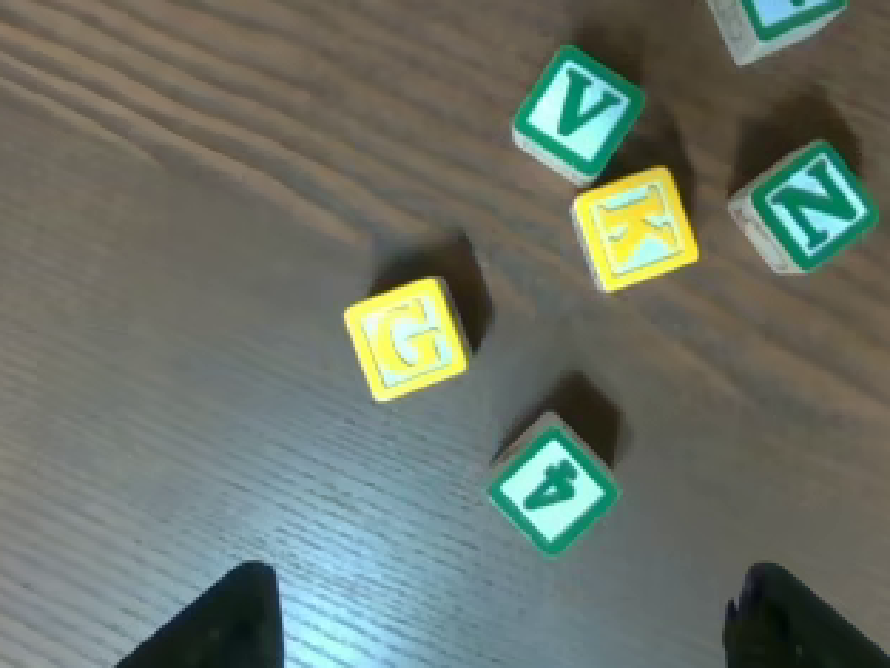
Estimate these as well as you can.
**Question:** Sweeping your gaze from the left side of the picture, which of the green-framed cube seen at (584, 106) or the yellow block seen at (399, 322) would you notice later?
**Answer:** The green-framed cube.

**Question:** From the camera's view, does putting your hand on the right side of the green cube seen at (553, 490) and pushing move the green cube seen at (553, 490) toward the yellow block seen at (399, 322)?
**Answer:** Yes.

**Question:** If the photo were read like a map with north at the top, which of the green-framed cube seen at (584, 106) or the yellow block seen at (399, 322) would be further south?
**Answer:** The yellow block.

